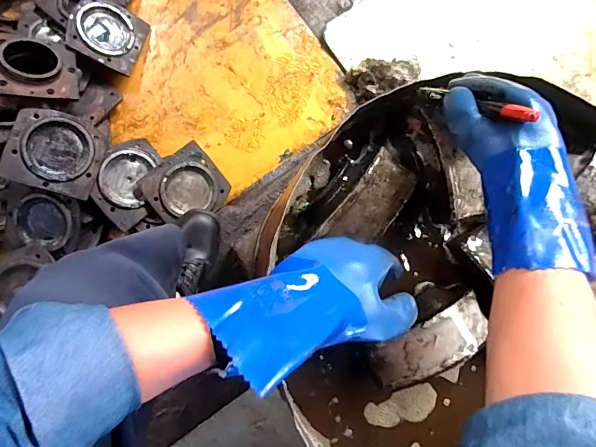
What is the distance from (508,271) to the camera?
33.9 centimetres

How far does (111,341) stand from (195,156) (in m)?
0.595

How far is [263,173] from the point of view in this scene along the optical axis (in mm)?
864

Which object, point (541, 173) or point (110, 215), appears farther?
point (110, 215)

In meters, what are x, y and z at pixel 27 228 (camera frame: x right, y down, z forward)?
(-0.578, 0.009, 0.778)

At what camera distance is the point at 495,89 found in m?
0.401

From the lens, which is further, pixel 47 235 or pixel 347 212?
pixel 47 235

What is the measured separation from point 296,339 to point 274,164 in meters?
0.632

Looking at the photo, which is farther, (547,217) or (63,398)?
(547,217)

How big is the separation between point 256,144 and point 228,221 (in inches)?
7.66

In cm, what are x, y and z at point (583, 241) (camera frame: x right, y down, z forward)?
(22.4, 1.1, 33.4)

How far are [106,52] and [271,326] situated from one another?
818mm

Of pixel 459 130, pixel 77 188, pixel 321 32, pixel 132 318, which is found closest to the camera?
pixel 132 318

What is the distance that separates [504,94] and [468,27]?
0.746m

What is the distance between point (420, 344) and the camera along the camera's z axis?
0.481m

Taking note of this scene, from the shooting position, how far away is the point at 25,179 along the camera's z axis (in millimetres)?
683

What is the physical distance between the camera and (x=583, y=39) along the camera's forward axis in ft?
3.410

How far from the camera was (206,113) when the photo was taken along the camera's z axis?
0.872 m

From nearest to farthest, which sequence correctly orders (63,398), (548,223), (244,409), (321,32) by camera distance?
(63,398) < (548,223) < (244,409) < (321,32)

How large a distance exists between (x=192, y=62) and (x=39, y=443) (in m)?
0.838

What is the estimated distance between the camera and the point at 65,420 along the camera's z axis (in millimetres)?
242

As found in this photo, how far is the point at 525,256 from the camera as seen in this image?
327mm

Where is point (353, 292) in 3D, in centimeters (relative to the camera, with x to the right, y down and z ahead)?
(4.3, 5.5, 33.2)
